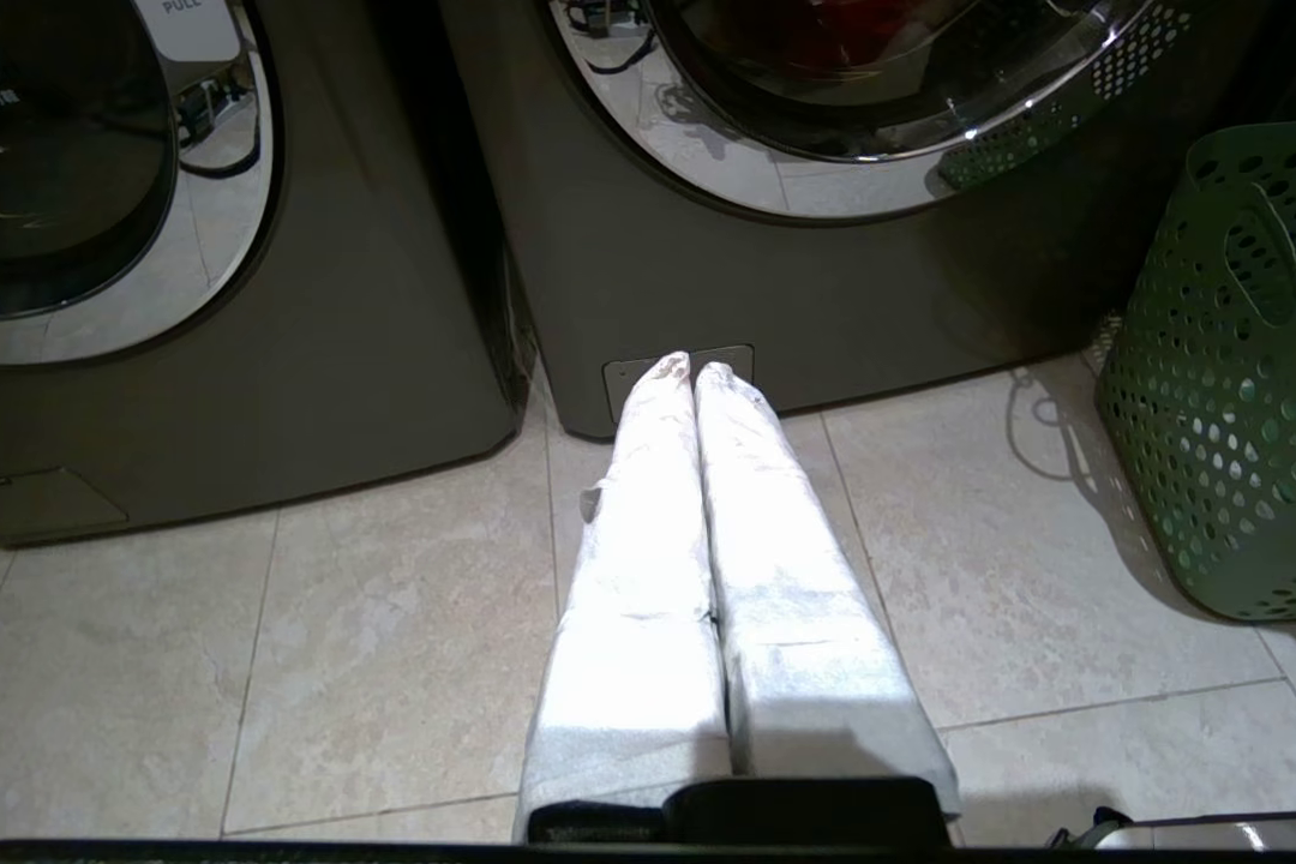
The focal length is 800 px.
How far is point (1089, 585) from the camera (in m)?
0.772
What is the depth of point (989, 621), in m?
0.764
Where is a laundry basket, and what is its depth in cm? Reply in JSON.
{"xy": [1234, 395], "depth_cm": 62.5}
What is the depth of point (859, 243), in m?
0.737
